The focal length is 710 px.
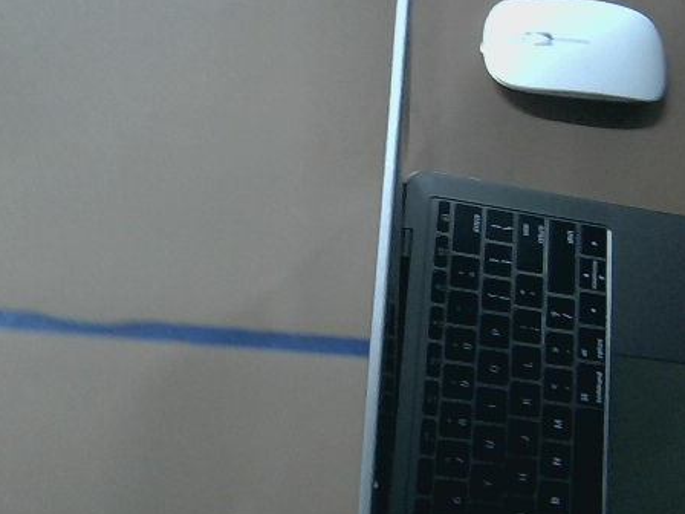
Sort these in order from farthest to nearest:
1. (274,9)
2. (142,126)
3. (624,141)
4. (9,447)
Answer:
(624,141) > (274,9) > (142,126) > (9,447)

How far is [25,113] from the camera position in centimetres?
35.8

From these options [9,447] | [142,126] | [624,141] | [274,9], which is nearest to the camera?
[9,447]

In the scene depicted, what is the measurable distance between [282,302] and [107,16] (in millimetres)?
181

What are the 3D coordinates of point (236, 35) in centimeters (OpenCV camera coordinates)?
(-5.9, -12.2, 38.6)

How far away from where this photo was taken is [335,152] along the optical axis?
388mm

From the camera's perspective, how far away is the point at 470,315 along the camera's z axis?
14.51 inches

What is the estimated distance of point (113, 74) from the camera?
0.370 meters

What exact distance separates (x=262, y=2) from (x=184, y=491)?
0.263m

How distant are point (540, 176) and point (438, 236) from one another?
8.0 cm

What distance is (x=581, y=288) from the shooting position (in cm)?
38.5

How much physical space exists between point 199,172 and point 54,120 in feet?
0.260

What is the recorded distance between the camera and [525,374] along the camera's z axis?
0.370m

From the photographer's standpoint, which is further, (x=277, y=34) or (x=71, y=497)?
(x=277, y=34)

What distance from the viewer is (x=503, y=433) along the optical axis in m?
0.362

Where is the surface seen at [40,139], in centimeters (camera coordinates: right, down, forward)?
(-15.5, -6.0, 35.8)

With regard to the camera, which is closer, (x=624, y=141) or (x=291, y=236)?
(x=291, y=236)

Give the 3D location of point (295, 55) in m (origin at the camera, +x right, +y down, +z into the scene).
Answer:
(-0.026, -0.112, 0.391)

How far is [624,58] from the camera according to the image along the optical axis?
0.412 meters

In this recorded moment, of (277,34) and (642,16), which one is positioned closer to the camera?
(277,34)

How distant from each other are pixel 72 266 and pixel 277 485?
149 mm

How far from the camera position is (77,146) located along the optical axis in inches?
14.21

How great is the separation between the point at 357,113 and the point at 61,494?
0.804 feet
